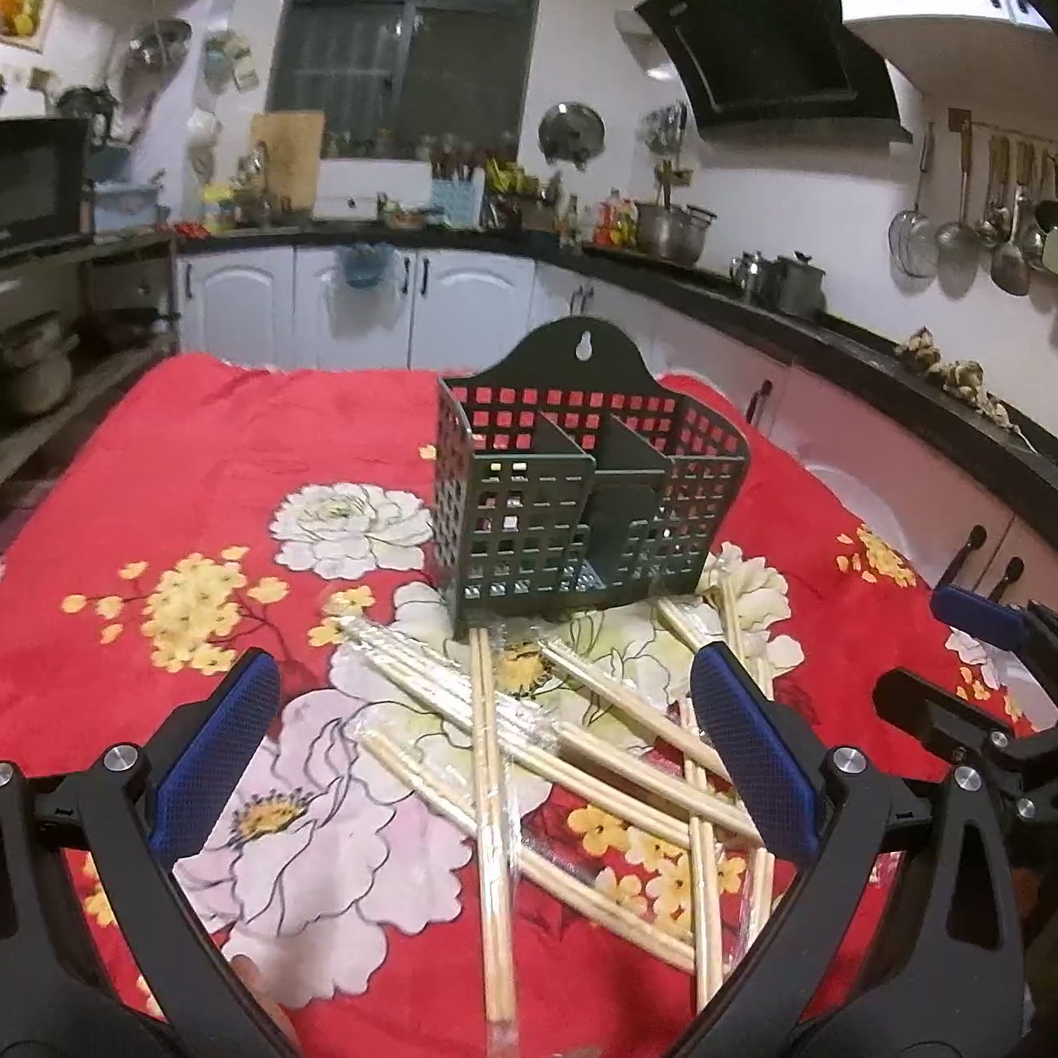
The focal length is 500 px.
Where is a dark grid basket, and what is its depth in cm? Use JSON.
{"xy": [588, 483], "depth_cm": 24.6}
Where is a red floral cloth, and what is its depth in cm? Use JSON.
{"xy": [190, 468], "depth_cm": 37.3}
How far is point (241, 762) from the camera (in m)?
0.087
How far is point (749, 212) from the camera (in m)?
1.209
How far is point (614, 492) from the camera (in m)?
0.270
